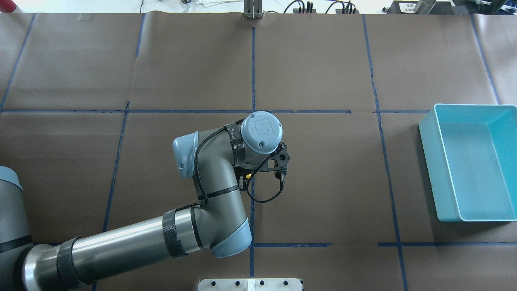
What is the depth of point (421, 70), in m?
0.96
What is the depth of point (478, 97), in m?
0.93
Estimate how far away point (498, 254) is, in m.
0.76
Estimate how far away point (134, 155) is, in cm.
84.3
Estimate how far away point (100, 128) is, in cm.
87.0
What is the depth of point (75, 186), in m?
0.81
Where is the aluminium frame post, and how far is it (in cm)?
(248, 7), 98.7 cm
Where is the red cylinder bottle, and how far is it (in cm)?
(6, 6), 114.1 cm
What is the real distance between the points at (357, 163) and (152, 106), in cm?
66.0
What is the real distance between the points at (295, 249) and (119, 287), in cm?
46.0
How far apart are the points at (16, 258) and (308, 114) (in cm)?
75.4
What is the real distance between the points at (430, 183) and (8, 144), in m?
1.26
